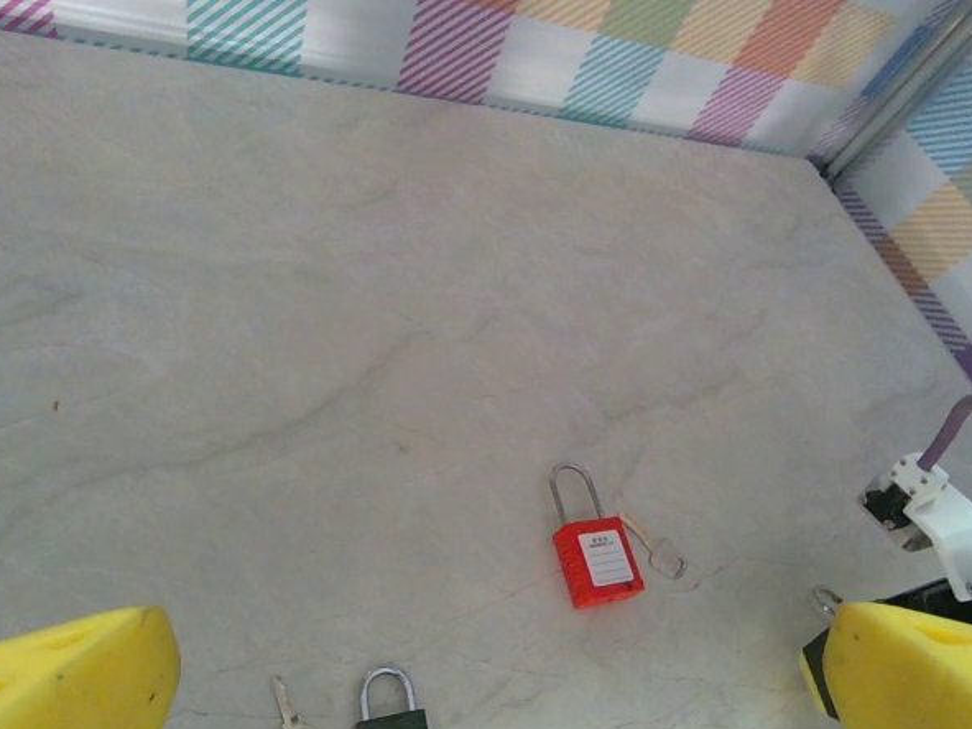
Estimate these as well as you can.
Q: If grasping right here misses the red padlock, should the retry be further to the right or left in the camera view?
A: Right
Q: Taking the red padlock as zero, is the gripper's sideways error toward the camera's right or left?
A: Left
